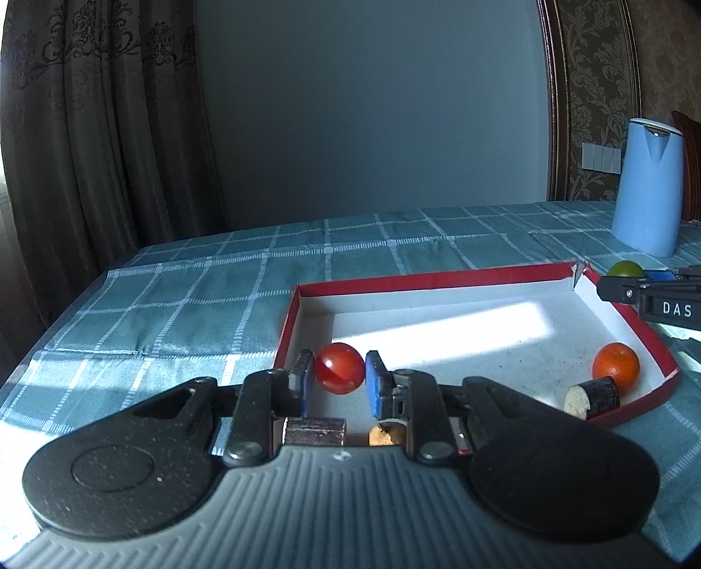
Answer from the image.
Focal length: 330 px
The 3D distance between the red-rimmed box at [438, 280] and the point at [450, 112] comes to 87.3cm.
From where the picture was taken, the point at [372, 419] is about 20.6cm away.
The red-rimmed box at [438, 280] appears at a camera distance of 31.0cm.
Relative to the camera, the shiny red tomato at [340, 369] sits at a depth of 13.7cm.
From the lens, the orange fruit at [616, 366] is about 17.0cm away.
